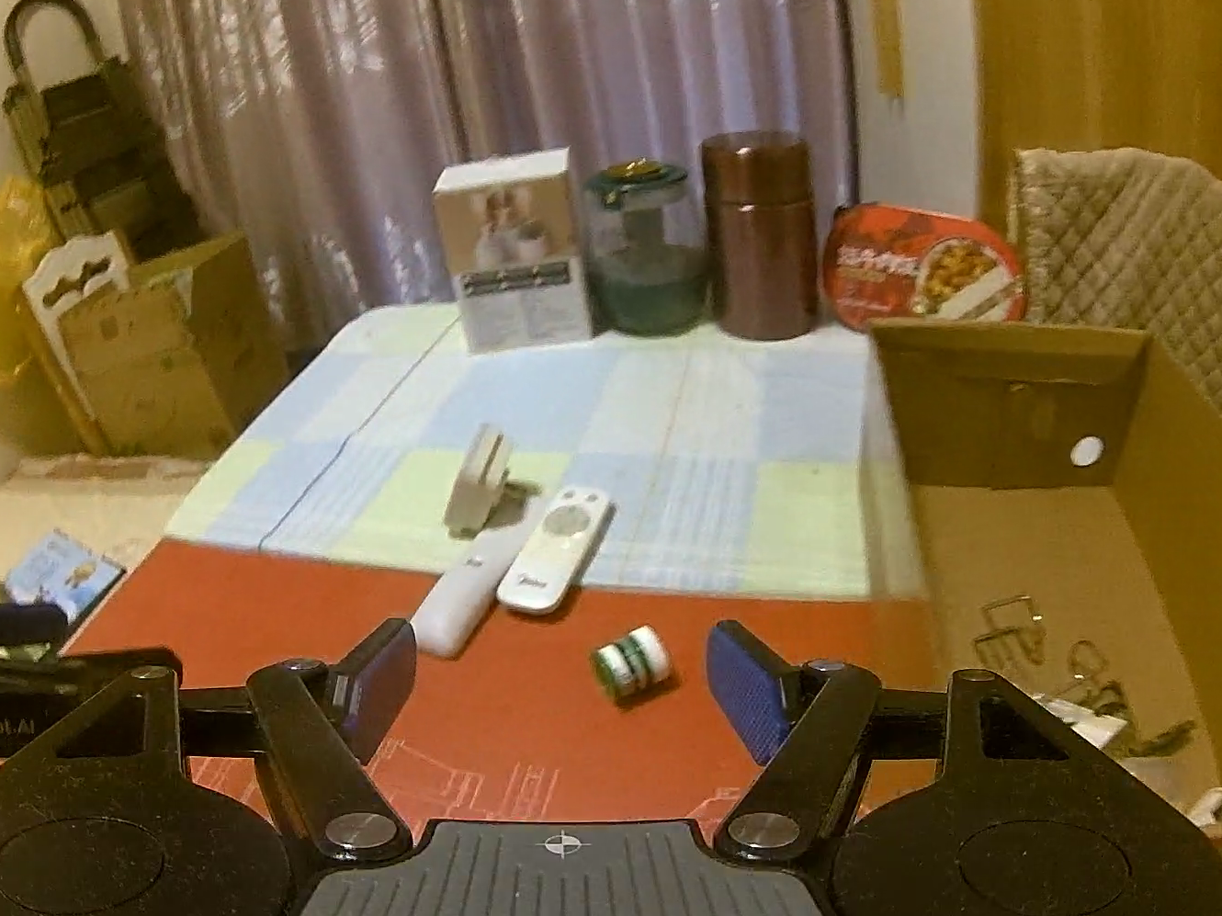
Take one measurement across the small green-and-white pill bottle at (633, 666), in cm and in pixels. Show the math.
Real size ≈ 3.9 cm
Edge pixels: (600, 684), (666, 649)
Size in the image = √((666 - 600)² + (684 - 649)²) = 75 px
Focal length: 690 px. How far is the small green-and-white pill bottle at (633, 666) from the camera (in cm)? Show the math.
Depth = focal length × real size / size in the image = 690 × 3.9 / 75 = 35.9 cm
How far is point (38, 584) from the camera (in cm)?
77.2
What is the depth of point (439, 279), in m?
1.755
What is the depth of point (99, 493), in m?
1.182
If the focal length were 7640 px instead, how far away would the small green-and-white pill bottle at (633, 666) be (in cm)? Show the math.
Depth = focal length × real size / size in the image = 7640 × 3.9 / 75 = 397.3 cm
